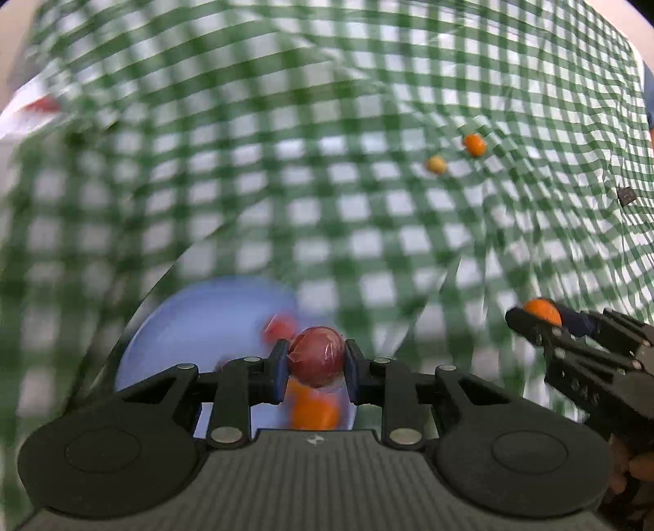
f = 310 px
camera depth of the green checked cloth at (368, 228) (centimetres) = 34.9
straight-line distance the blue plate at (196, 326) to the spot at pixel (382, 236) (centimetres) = 22.4
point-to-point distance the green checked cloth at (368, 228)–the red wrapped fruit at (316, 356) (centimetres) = 24.4
